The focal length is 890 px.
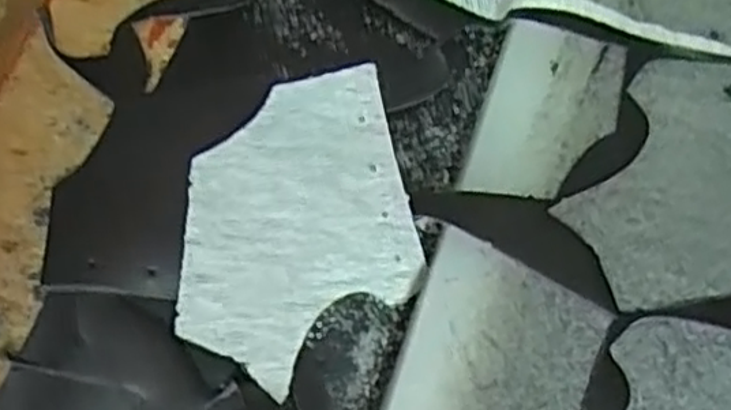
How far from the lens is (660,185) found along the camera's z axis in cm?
37.7

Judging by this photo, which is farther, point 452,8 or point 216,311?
point 452,8

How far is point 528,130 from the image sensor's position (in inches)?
14.93

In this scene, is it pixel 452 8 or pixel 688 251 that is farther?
pixel 452 8

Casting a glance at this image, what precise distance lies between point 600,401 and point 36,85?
0.265 m

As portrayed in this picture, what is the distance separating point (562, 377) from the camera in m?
0.343

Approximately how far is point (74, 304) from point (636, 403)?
0.724 feet

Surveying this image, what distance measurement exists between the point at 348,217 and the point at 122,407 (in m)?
0.118

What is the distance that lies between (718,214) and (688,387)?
3.01 inches

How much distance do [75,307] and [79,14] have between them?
135 mm

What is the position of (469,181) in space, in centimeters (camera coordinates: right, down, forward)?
(4.4, -1.0, 37.6)

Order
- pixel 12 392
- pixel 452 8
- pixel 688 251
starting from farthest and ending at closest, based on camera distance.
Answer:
pixel 452 8, pixel 688 251, pixel 12 392

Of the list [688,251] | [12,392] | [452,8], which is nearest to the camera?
[12,392]

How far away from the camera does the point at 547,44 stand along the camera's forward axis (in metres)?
0.394

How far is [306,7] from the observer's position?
1.396ft

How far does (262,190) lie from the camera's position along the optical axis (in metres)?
0.371

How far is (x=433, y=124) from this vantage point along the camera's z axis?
0.416 metres

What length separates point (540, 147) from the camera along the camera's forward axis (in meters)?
0.376

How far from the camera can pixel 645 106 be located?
15.41 inches

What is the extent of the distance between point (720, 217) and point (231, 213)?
0.206 meters

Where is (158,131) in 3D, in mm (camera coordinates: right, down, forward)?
(-90, -32, 386)

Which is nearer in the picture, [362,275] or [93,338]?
[93,338]

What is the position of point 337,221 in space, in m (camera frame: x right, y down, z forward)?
(-0.012, 0.007, 0.372)
